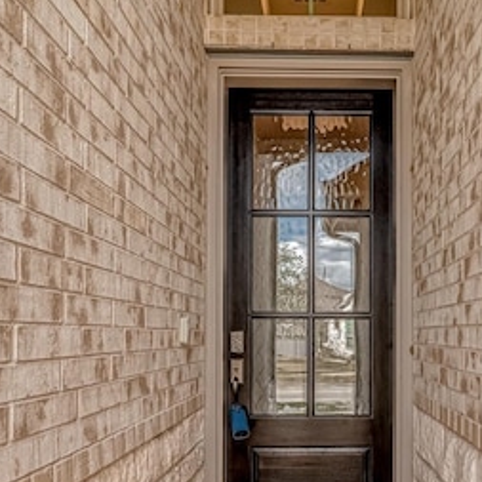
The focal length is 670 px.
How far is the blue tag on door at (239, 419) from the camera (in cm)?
328.7
